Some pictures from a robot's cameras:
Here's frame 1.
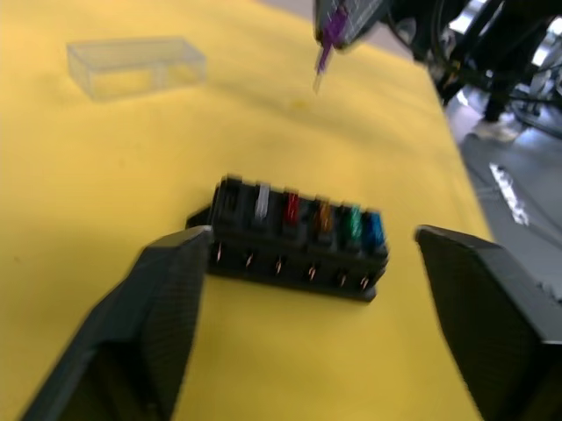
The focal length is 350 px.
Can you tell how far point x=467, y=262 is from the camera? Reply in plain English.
The depth is 3.0 in.
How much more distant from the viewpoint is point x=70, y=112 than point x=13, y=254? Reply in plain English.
Roughly 2.7 in.
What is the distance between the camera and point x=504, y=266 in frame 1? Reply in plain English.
Around 2.7 in.
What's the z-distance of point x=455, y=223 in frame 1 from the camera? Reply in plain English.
Looks like 9.8 in.
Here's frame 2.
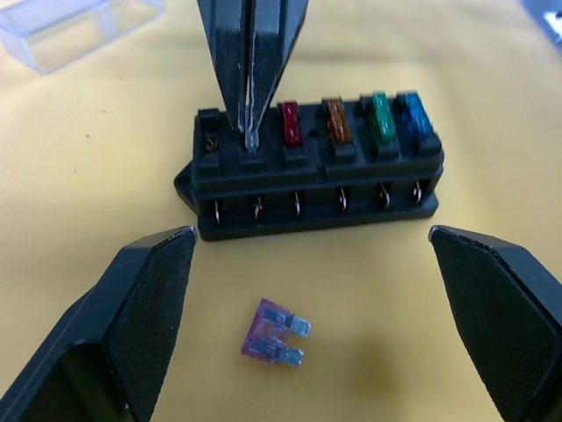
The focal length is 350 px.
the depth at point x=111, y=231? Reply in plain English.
Close to 5.3 in.
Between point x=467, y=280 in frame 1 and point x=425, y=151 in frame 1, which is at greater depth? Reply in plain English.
I'd go with point x=425, y=151 in frame 1.
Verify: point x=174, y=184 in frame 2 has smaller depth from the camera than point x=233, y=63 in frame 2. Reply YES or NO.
NO
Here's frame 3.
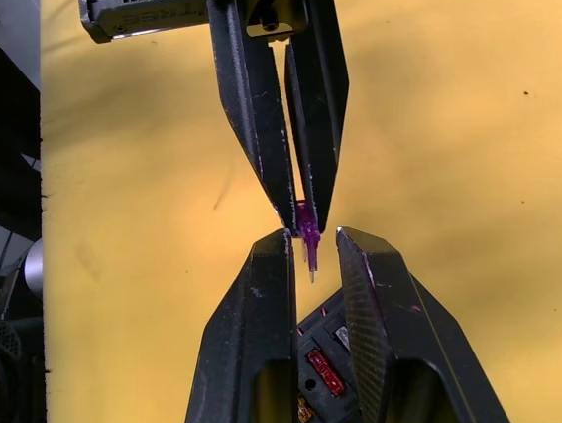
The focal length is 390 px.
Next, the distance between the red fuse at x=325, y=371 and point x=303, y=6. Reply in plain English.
About 5.2 in, straight-line.
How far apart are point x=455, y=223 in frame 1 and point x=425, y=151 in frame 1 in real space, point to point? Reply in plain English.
My estimate is 3.5 in.
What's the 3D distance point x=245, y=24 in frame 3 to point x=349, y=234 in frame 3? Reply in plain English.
2.6 in
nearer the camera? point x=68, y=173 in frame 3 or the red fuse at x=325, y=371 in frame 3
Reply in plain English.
Going with the red fuse at x=325, y=371 in frame 3.
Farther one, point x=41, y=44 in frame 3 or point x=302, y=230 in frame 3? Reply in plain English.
I'd go with point x=41, y=44 in frame 3.
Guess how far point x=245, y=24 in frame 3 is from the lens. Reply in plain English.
Looks like 4.3 in.
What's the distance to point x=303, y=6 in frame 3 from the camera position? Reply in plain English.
Maybe 4.3 in.
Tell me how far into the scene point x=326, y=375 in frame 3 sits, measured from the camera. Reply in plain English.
Roughly 6.1 in.
